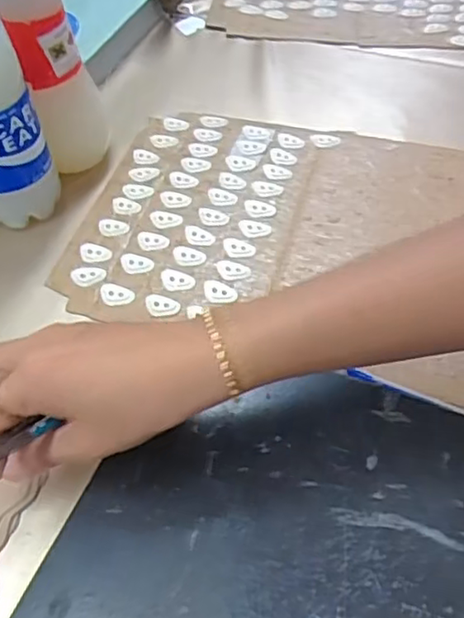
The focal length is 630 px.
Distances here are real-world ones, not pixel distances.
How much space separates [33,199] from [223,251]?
0.496 feet

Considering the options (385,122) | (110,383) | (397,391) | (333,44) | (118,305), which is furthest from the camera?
(333,44)

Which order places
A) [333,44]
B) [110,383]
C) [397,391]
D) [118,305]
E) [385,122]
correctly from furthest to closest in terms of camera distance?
[333,44], [385,122], [118,305], [397,391], [110,383]

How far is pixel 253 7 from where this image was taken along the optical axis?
2.204 feet

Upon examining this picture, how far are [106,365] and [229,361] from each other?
0.183 ft

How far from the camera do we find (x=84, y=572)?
318mm

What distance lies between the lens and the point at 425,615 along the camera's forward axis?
29.8cm

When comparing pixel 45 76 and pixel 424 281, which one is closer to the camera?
pixel 424 281

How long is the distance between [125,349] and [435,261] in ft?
0.502

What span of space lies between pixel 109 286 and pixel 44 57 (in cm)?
17.1

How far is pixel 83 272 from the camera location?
0.460 m

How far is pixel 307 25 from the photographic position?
0.649 metres

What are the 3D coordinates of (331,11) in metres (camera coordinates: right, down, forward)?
(0.107, -0.320, 0.667)

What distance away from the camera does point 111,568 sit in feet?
1.045

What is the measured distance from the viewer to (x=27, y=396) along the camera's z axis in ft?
0.978

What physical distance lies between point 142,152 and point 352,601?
1.247 feet

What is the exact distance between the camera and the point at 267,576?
312 mm

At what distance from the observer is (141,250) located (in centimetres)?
46.9

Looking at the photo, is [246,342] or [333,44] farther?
[333,44]

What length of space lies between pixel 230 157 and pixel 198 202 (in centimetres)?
5.9

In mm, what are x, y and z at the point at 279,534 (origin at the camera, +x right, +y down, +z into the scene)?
(24, 113, 323)

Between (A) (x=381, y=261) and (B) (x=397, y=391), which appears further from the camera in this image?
(B) (x=397, y=391)

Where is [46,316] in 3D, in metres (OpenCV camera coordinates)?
(-0.129, 0.005, 0.444)
